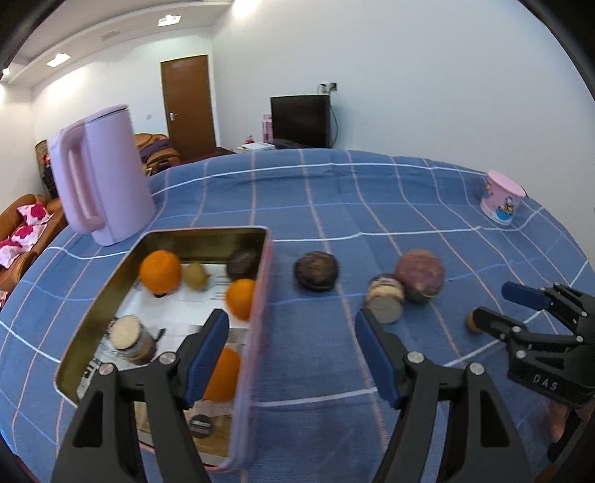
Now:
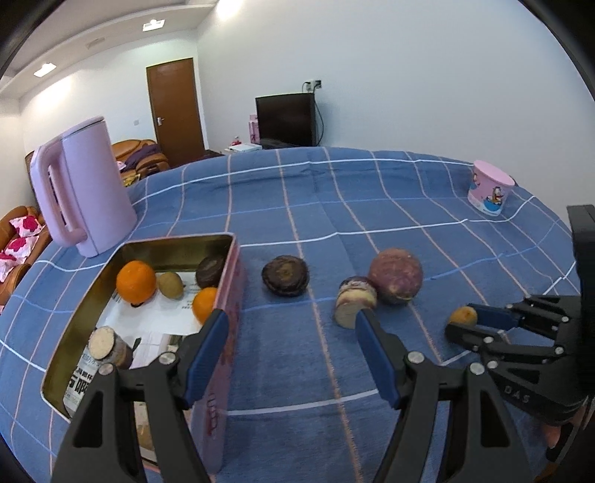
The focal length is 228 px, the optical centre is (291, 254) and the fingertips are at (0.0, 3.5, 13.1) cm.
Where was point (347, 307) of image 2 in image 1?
[379, 301]
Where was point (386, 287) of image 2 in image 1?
[412, 285]
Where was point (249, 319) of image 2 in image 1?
[280, 312]
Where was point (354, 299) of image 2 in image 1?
[385, 294]
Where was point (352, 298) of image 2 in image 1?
[383, 294]
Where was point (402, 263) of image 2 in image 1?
[427, 262]
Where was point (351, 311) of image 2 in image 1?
[383, 305]
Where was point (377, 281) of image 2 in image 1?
[404, 278]
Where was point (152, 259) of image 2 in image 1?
[176, 250]
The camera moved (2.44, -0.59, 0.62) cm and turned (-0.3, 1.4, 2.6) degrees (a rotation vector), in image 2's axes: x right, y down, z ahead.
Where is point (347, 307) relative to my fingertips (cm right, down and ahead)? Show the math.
Match in image 1: (379, 301)
Lens distortion: too large to triangulate
Estimated depth ~ 16.4 cm
Right of the camera ~ 4.2 cm
Down from the camera ~ 4.0 cm
Offset = (right, down, depth) - fingertips = (4.2, 4.0, 16.4) - (0.0, 3.5, 13.1) = (4.2, 0.5, 3.3) cm
Between the fingers? no
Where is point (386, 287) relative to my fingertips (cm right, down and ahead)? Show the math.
Match in image 1: (412, 285)
Lens distortion: too large to triangulate
Estimated depth ~ 17.1 cm
Right of the camera ~ 7.7 cm
Down from the camera ~ 2.7 cm
Offset = (right, down, depth) - fingertips = (7.7, 2.7, 17.1) - (0.0, 3.5, 13.1) = (7.7, -0.8, 4.0) cm
Between the fingers? no
